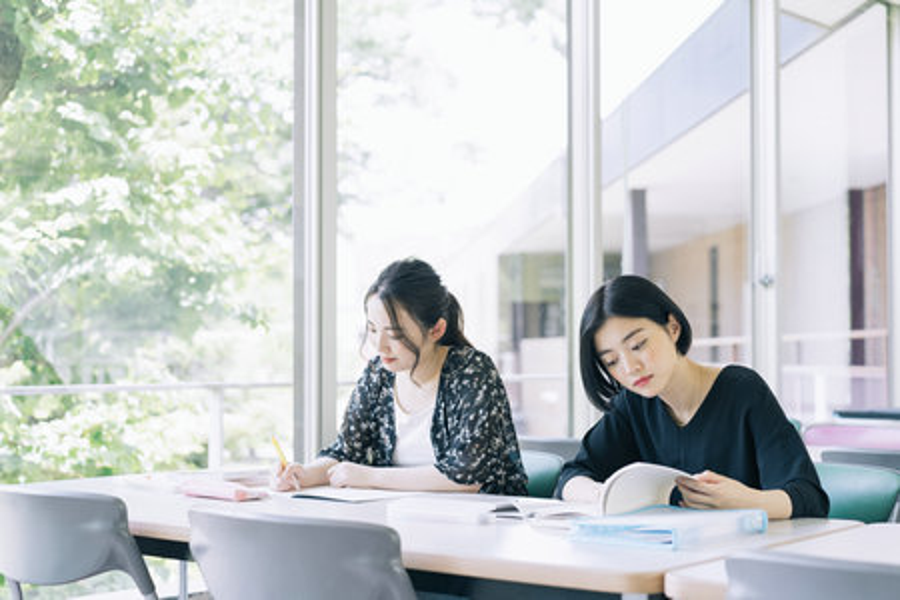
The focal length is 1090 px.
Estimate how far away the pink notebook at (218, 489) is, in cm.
240.6
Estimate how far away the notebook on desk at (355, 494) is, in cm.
238.5
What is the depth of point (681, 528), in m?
1.734
